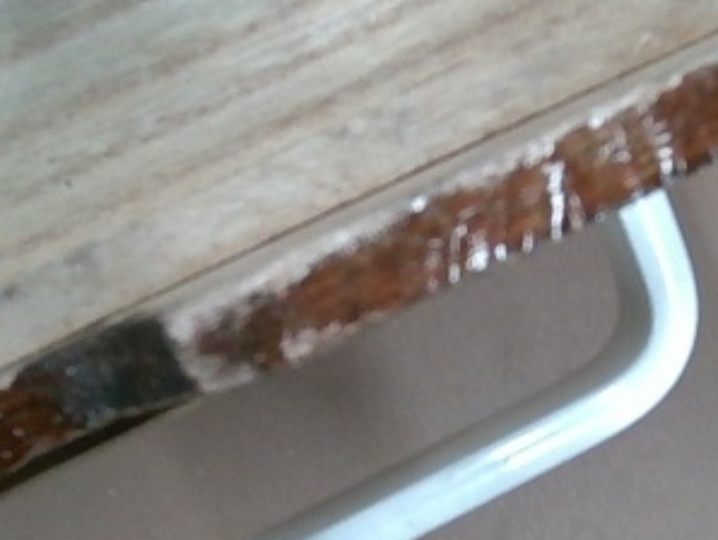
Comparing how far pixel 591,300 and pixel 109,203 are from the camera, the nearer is pixel 109,203.
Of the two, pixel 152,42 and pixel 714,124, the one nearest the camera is pixel 714,124.
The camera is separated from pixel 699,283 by 277 mm.
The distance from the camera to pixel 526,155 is 113 mm.
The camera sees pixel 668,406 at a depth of 276 mm.
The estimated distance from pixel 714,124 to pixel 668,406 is 179 mm.
